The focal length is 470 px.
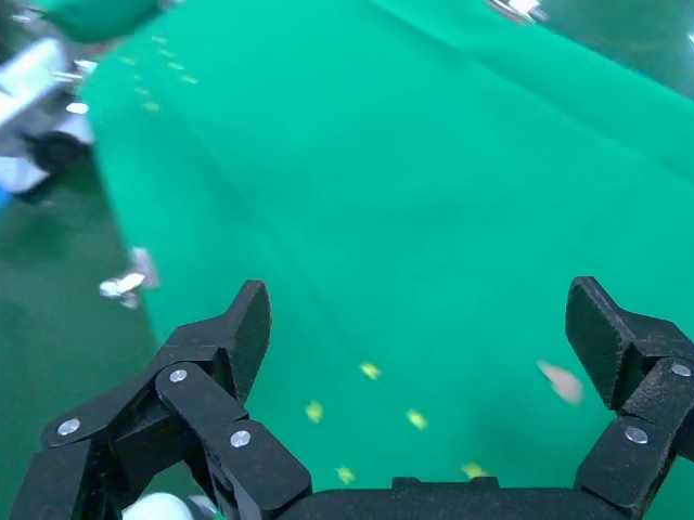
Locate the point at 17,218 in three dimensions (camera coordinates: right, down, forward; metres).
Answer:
(-1.157, -0.147, 1.769)

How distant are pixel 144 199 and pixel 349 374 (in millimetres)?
418

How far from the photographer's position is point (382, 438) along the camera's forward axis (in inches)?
15.16

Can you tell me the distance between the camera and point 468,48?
0.53m

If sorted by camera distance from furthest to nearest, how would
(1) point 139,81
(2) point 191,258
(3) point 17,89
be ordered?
(3) point 17,89, (1) point 139,81, (2) point 191,258

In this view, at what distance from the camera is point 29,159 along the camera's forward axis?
1746mm

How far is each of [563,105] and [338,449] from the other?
380 millimetres

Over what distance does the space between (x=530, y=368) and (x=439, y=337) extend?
80 mm

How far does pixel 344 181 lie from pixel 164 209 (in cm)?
26.6

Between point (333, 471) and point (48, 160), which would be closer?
point (333, 471)

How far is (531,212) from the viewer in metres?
0.41

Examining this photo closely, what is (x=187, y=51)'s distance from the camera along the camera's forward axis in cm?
81.8

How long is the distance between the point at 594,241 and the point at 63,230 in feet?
5.54

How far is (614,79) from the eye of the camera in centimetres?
42.6

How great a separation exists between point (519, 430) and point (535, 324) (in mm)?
83

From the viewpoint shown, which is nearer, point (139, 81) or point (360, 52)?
point (360, 52)

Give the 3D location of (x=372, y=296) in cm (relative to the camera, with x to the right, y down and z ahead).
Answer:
(2.5, 3.5, 45.0)

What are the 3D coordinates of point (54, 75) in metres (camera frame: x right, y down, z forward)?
(-0.981, -0.624, 1.685)

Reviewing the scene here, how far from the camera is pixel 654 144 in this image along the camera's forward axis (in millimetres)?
383

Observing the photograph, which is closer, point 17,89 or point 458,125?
point 458,125

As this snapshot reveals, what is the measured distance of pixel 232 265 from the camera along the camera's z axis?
21.64 inches

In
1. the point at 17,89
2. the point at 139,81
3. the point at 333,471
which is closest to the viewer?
the point at 333,471

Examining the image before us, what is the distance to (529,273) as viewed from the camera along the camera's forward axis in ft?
1.27
